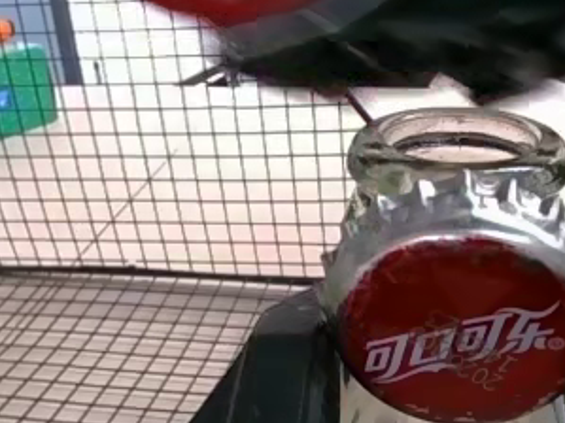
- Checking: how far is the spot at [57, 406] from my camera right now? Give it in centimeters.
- 33 centimeters
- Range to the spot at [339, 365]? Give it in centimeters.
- 8 centimeters
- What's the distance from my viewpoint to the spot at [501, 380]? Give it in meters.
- 0.08 meters
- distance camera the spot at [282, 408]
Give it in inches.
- 3 inches
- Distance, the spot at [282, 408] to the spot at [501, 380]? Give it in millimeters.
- 25 millimeters
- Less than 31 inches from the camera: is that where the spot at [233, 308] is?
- yes
